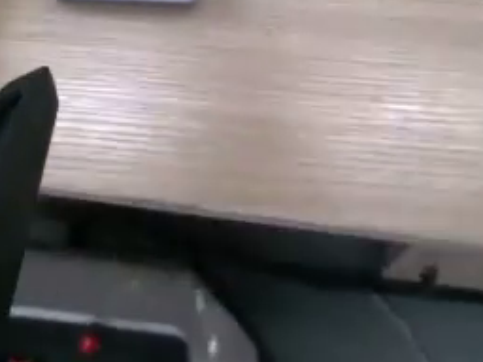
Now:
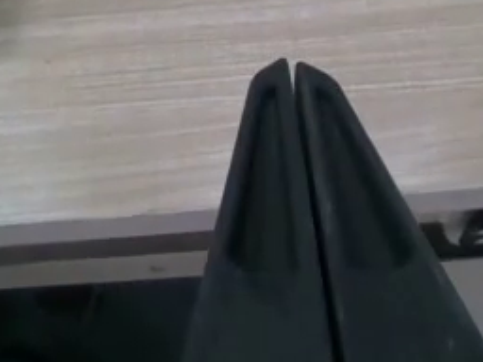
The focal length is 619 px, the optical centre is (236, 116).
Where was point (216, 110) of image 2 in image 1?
[444, 123]
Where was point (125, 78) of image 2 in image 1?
[350, 68]
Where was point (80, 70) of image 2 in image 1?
[302, 50]
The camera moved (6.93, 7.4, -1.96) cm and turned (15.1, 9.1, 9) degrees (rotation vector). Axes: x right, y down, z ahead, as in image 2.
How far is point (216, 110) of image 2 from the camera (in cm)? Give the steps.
In image 1: (444, 123)
Lens distortion: small
Corrected for the turn = (444, 123) rotated by (-15.1, -9.1, -9) degrees = (355, 261)
Shift in y = 261 - 110 = 151 px
Pixels from centre = 261 - 116 = 145 px
Depth = (focal length × move down - pixels from centre × move ahead) / shift = (619 × 7.4 - 145 × (-1.96)) / 151 = (4580.6 - (-284.2)) / 151 = 4864.8 / 151 = 32.2 cm
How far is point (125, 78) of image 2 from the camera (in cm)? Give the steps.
In image 1: (350, 68)
Lens distortion: small
Corrected for the turn = (350, 68) rotated by (-15.1, -9.1, -9) degrees = (255, 222)
Shift in y = 222 - 78 = 144 px
Pixels from centre = 222 - 116 = 106 px
Depth = (focal length × move down - pixels from centre × move ahead) / shift = (619 × 7.4 - 106 × (-1.96)) / 144 = (4580.6 - (-207.76)) / 144 = 4788.36 / 144 = 33.3 cm
